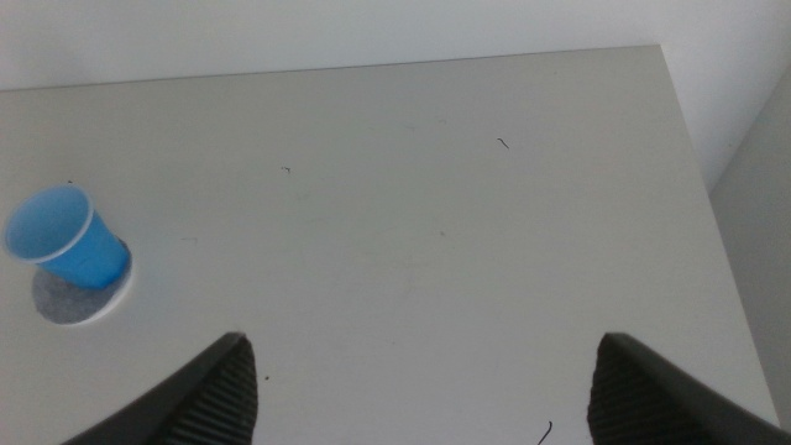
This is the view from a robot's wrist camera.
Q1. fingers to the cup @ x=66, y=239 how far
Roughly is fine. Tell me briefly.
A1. Approximately 42 cm.

